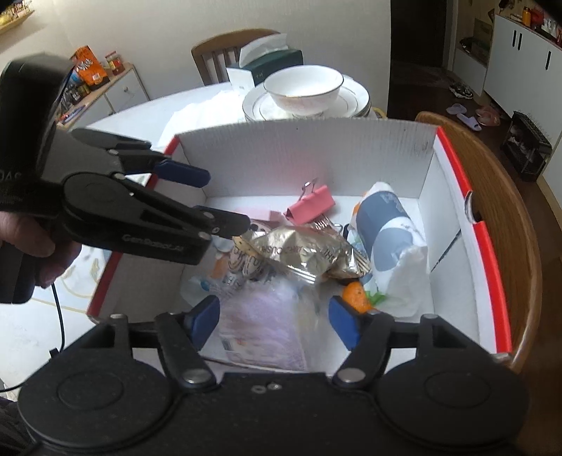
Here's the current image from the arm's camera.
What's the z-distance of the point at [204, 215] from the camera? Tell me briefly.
Roughly 16.2 centimeters from the viewpoint.
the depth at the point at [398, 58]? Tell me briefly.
Depth: 208.0 centimeters.
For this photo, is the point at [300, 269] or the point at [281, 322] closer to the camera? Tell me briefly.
The closer one is the point at [300, 269].
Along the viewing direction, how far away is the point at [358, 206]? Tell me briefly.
Close to 21.7 centimeters.
